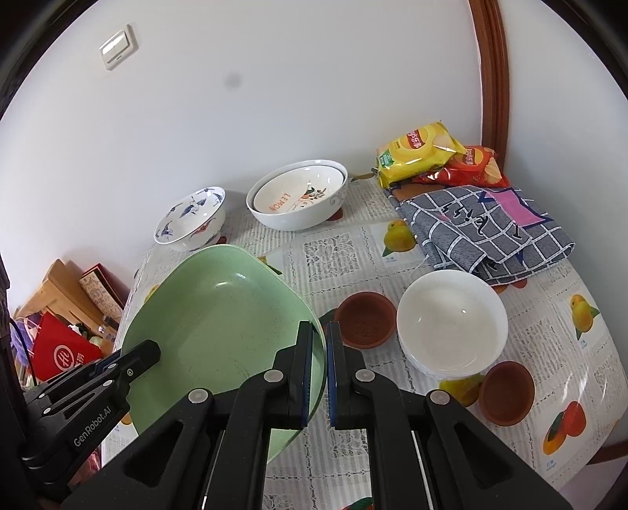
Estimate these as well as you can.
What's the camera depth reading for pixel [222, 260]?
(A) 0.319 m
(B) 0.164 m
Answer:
(B)
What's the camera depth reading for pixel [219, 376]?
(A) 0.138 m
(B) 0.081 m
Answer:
(A)
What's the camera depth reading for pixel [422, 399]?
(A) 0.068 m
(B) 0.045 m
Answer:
(A)
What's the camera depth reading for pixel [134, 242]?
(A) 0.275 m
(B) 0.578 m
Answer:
(B)
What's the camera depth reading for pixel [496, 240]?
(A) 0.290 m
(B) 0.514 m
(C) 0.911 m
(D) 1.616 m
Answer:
(A)
